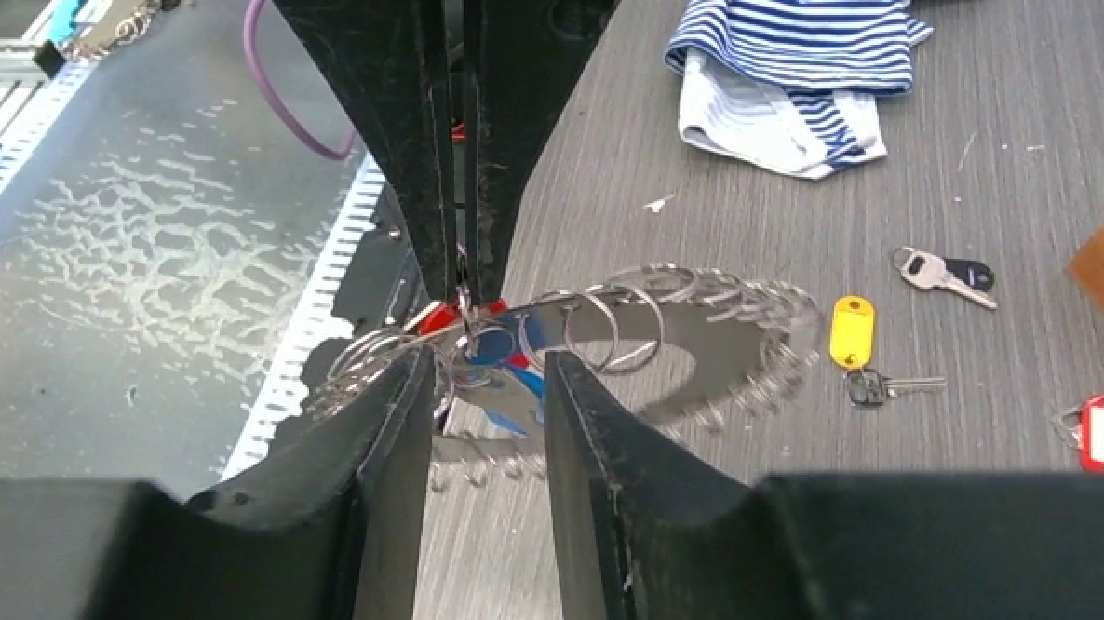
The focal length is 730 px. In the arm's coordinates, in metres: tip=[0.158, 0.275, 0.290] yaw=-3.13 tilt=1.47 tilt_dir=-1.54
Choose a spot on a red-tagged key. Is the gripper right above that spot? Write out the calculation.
Red-tagged key: pixel (444, 315)
Where the gripper would land: (487, 363)
Error right in the image: about -0.010 m
Error up in the image: about 0.015 m
Image right, in the arm's axes = (cos(yaw), sin(yaw)) = (cos(-3.13), sin(-3.13)) = (-1.000, -0.012)
Image up, in the arm's axes = (-sin(yaw), cos(yaw)) = (0.012, -1.000)
Move = error right * image right + error up * image up = -0.010 * (-1.000, -0.012) + 0.015 * (0.012, -1.000) = (0.010, -0.015) m
Goal = tip + move = (0.158, 0.275) + (0.010, -0.015) = (0.168, 0.260) m
Length of the move = sqrt(0.010^2 + (-0.015)^2) = 0.018 m
Lined up (within 0.02 m)? 0.018 < 0.02, so yes
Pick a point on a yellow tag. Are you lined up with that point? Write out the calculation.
Yellow tag: pixel (853, 319)
Where the gripper would land: (487, 363)
Error right in the image: about 0.177 m
Error up in the image: about 0.153 m
Image right, in the arm's axes = (cos(yaw), sin(yaw)) = (cos(-3.13), sin(-3.13)) = (-1.000, -0.012)
Image up, in the arm's axes = (-sin(yaw), cos(yaw)) = (0.012, -1.000)
Move = error right * image right + error up * image up = 0.177 * (-1.000, -0.012) + 0.153 * (0.012, -1.000) = (-0.175, -0.155) m
Goal = tip + move = (0.158, 0.275) + (-0.175, -0.155) = (-0.017, 0.120) m
Length of the move = sqrt((-0.175)^2 + (-0.155)^2) = 0.234 m
Lined up (within 0.02 m)? 0.234 >= 0.02, so no
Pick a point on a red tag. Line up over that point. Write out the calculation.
Red tag: pixel (1093, 408)
Where the gripper would land: (487, 363)
Error right in the image: about 0.279 m
Error up in the image: about 0.087 m (measured in the arm's xy plane; from this camera angle, the point appears below the landing spot)
Image right, in the arm's axes = (cos(yaw), sin(yaw)) = (cos(-3.13), sin(-3.13)) = (-1.000, -0.012)
Image up, in the arm's axes = (-sin(yaw), cos(yaw)) = (0.012, -1.000)
Move = error right * image right + error up * image up = 0.279 * (-1.000, -0.012) + 0.087 * (0.012, -1.000) = (-0.278, -0.090) m
Goal = tip + move = (0.158, 0.275) + (-0.278, -0.090) = (-0.120, 0.185) m
Length of the move = sqrt((-0.278)^2 + (-0.090)^2) = 0.292 m
Already lined up (within 0.02 m)? 0.292 >= 0.02, so no
